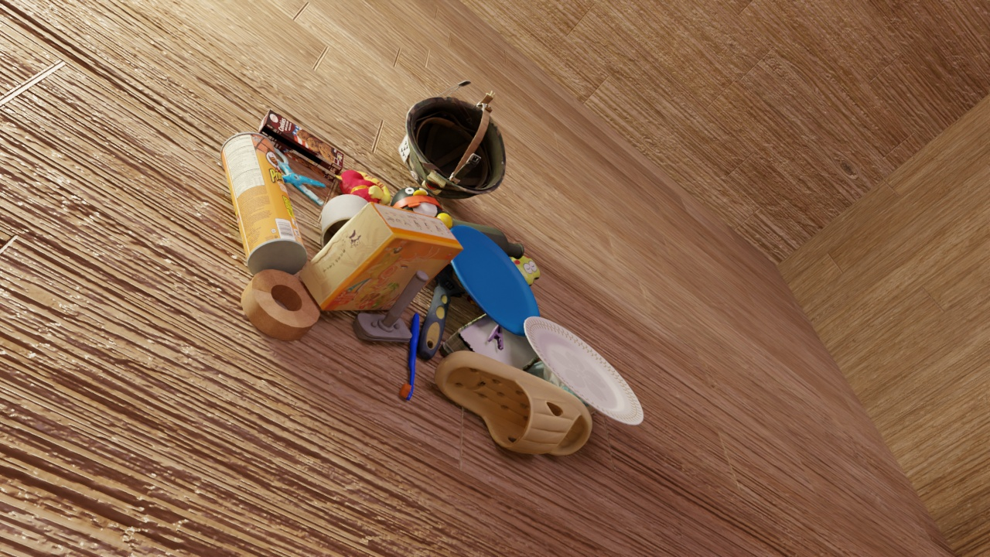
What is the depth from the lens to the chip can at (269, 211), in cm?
96.2
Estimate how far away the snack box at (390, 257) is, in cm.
98.1
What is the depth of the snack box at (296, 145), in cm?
118.2
